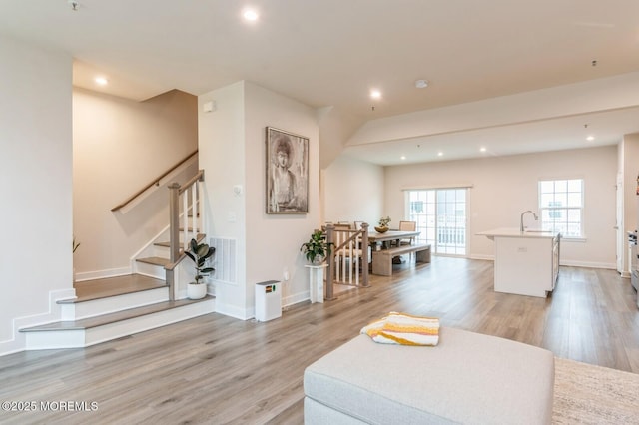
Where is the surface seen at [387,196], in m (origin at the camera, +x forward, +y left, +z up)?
(10.59, -2.14, 0.52)

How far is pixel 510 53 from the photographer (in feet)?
10.6

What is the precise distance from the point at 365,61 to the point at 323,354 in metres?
2.83

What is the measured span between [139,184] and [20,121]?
206cm

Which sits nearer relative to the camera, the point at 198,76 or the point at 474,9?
the point at 474,9

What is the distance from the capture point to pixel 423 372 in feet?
5.12

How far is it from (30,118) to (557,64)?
5082 mm

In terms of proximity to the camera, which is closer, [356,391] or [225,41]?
[356,391]

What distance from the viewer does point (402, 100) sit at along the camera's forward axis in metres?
4.66

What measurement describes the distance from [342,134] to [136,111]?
317cm

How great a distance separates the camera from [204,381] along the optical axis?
96.2 inches

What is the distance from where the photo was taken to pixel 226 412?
2.07 m

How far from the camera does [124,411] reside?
6.82 feet

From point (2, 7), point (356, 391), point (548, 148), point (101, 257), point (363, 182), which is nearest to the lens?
point (356, 391)

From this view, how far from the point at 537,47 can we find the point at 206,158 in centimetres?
376

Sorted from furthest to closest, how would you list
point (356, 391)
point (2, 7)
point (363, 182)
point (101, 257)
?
point (363, 182)
point (101, 257)
point (2, 7)
point (356, 391)

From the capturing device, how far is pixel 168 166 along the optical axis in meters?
5.32

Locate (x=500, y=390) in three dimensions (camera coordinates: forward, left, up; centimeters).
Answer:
(141, -76, -74)

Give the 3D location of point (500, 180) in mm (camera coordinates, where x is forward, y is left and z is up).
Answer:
(8734, -4675, 837)

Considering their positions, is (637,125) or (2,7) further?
(637,125)

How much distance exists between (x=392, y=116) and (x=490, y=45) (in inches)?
94.4

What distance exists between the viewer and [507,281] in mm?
5180

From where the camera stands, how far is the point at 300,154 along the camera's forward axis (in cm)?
463
